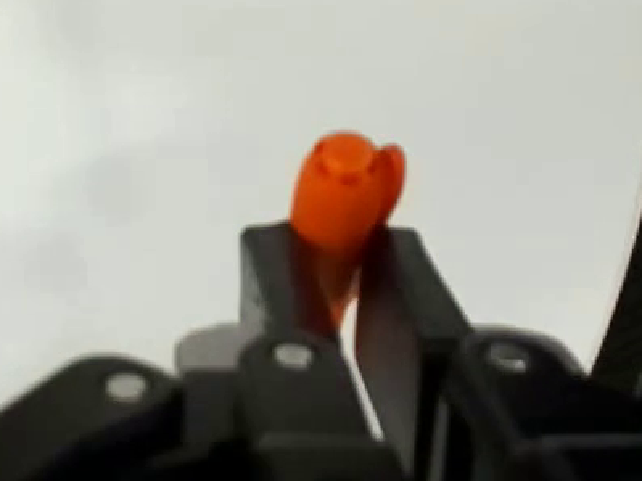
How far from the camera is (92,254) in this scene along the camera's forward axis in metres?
0.32

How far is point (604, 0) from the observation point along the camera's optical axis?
1.020ft

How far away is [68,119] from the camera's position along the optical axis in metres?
0.31

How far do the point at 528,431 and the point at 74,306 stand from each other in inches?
8.90

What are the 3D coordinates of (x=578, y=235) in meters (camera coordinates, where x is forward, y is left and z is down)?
(0.332, -0.067, -0.002)

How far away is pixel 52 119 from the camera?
30.6cm

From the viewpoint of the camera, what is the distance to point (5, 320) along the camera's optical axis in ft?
1.07

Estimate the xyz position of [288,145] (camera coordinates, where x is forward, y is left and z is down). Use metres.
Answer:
(0.315, 0.009, -0.025)

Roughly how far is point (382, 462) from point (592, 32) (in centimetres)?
23.0

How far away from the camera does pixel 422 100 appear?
1.033 feet

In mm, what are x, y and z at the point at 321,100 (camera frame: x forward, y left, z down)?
(312, 1, -37)

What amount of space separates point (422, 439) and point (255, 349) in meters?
0.03

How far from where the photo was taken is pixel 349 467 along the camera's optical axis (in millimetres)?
103

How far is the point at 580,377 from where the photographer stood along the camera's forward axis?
132 mm

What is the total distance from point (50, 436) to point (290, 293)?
4.5 cm

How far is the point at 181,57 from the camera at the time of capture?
11.96 inches
